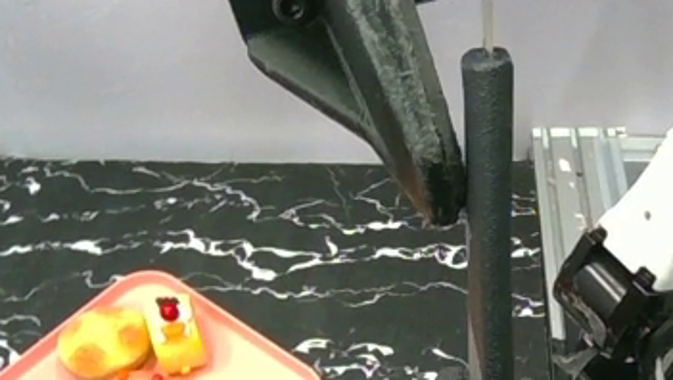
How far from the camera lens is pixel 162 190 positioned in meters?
0.830

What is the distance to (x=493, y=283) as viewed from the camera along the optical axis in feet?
0.351

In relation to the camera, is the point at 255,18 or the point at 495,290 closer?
the point at 495,290

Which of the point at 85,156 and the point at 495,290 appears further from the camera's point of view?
the point at 85,156

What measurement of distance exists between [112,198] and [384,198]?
0.829ft

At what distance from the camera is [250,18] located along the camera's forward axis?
0.542 feet

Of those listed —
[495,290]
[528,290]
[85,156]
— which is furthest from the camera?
[85,156]

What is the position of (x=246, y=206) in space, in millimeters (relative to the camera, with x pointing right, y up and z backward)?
(-79, -17, -807)

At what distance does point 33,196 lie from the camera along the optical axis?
2.751 ft

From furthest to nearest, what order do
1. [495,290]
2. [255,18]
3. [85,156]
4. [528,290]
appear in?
1. [85,156]
2. [528,290]
3. [255,18]
4. [495,290]

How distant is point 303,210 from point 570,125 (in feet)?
0.925

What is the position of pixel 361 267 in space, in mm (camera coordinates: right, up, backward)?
(24, -69, -740)

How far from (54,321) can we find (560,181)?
1.531ft

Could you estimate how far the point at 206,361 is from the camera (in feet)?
2.207

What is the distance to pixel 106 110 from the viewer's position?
0.870 metres

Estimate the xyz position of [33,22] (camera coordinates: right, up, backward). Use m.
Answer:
(-0.256, 0.142, -0.805)

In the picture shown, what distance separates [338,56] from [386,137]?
42 mm

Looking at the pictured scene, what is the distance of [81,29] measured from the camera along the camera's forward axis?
805 mm

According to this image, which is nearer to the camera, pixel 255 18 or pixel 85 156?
pixel 255 18

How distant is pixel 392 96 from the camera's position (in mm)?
105

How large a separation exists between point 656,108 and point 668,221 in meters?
0.338

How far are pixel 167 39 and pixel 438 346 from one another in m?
0.366

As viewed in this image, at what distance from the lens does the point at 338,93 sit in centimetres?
14.8
